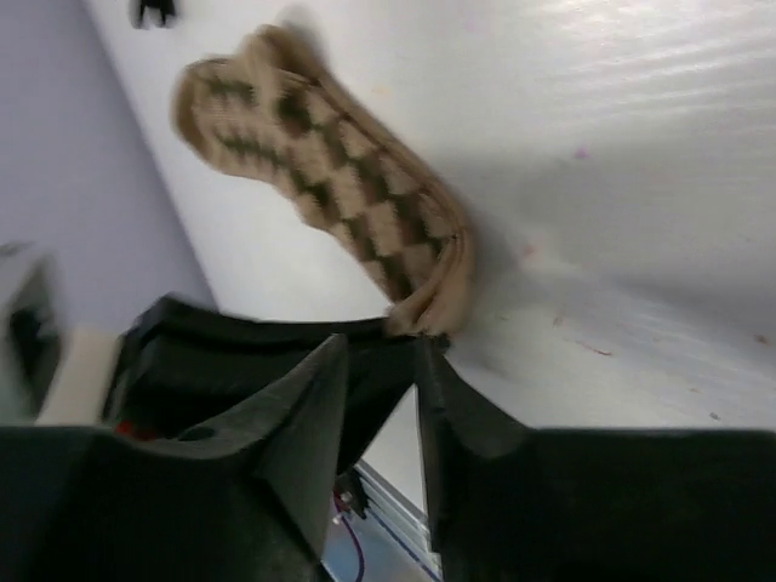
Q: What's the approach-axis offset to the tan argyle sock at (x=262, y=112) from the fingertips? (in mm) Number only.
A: 150
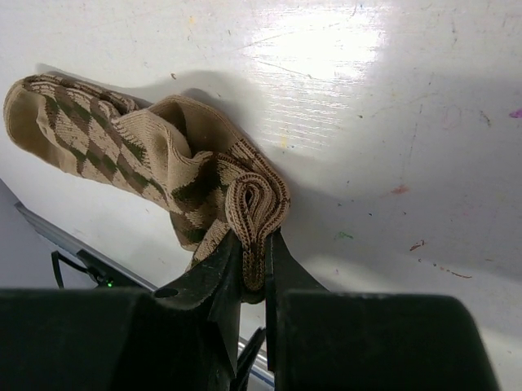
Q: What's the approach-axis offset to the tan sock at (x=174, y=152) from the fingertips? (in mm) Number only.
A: 18
